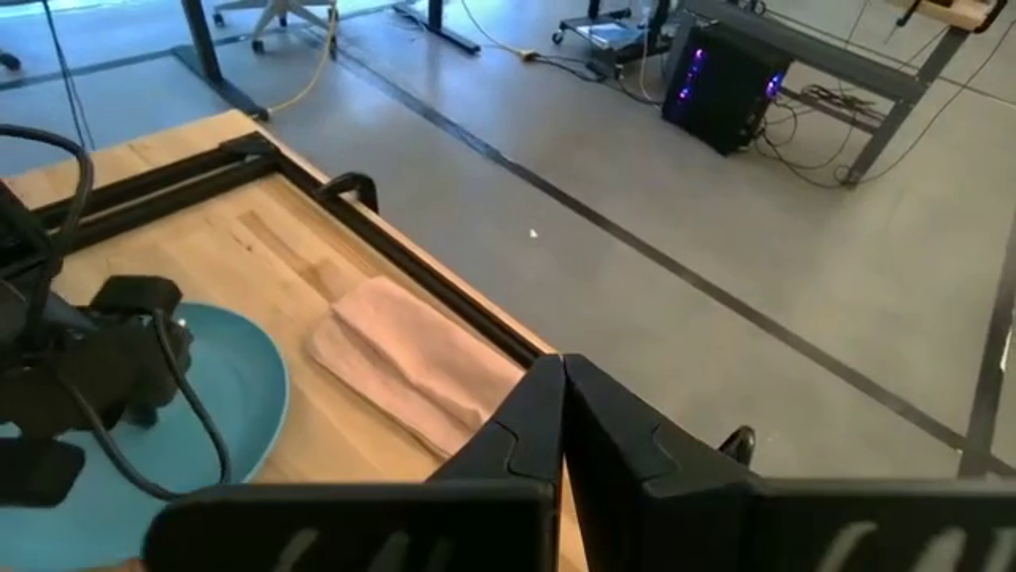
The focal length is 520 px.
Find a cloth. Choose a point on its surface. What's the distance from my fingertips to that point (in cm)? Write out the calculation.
Where the fingertips would meet: at (565, 376), depth: about 10.9 cm
Cloth: at (416, 369), depth: about 54.4 cm
Forward = object depth - fingertip depth = 54.4 - 10.9 = 43.5 cm
Right of the fingertips: about -11.5 cm
Down from the fingertips: about 6.7 cm
Total distance = sqrt(forward^2 + right^2 + down^2) = sqrt(43.5^2 + (-11.5)^2 + 6.7^2) = 45.5 cm
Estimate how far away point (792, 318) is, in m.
1.921
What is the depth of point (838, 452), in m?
1.544
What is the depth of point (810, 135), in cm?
298.1
